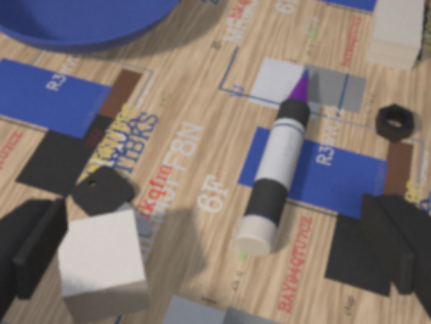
Depth-wise, how much farther is the marker seen at (275,172) than the block seen at (102,268)? [m] Digits only.
0.048
Which is at less depth: point (191,264) or the nut seen at (398,118)?
point (191,264)
Tell me how far it is between the key seen at (107,197) and the block seen at (102,268). [m] Digits only.
0.061
Which is nearest the camera out of the key seen at (107,197) and point (350,23)?
key seen at (107,197)
Let me know the depth of point (43,158). [m] Digits only.
0.303
